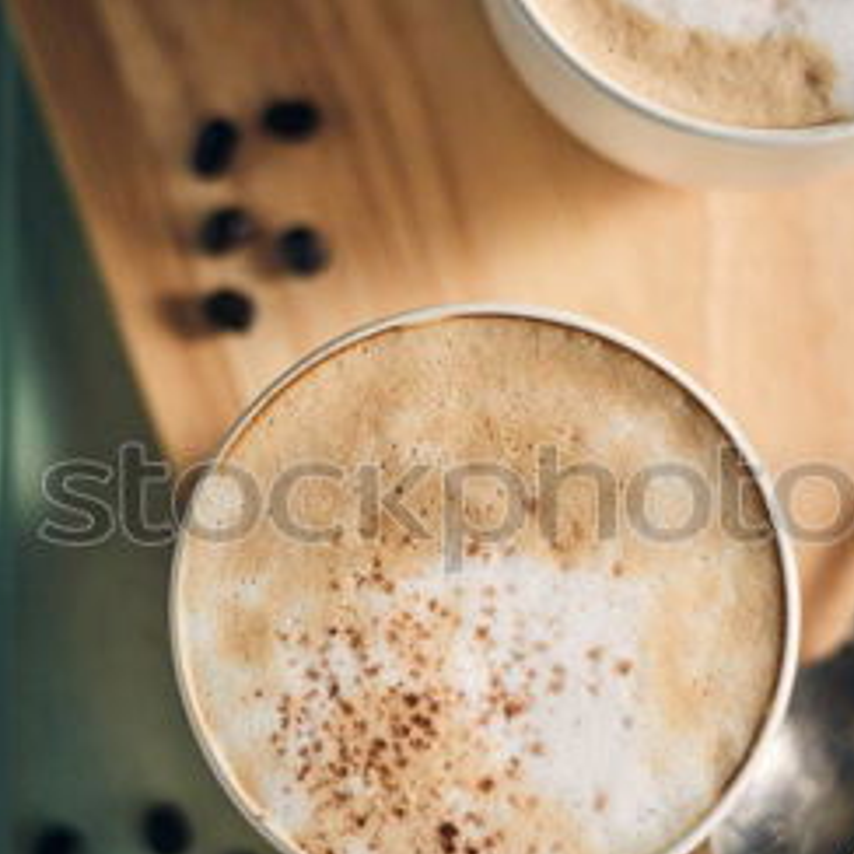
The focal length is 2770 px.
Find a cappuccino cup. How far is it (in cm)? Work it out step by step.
Location: (481, 614)
Opposite edges: (173, 586), (796, 642)
Size in pixels = √((796 − 173)² + (642 − 586)²) = 626 px
Actual size ≈ 9.4 cm
Depth = focal length × actual size / size in pixels = 2770 × 9.4 / 626 = 41.6 cm
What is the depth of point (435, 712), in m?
0.417
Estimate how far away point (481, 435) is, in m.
0.415
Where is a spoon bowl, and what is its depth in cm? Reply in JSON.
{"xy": [813, 789], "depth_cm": 45.9}
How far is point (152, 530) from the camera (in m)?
0.473
